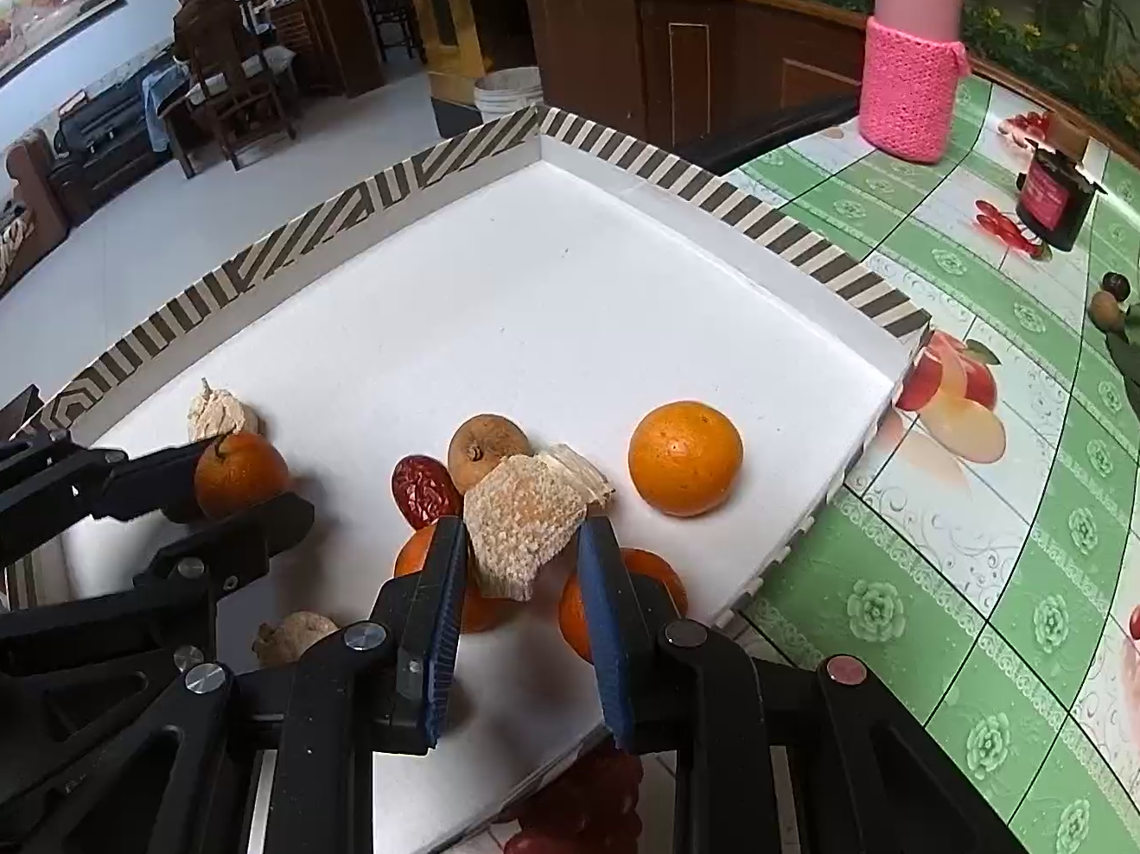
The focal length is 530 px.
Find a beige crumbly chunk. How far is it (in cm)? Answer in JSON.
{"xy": [525, 512], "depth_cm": 11.7}
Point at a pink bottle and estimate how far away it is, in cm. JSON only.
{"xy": [923, 103], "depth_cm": 24.6}
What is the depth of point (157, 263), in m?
2.034
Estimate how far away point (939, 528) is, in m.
0.136
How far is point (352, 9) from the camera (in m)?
2.658
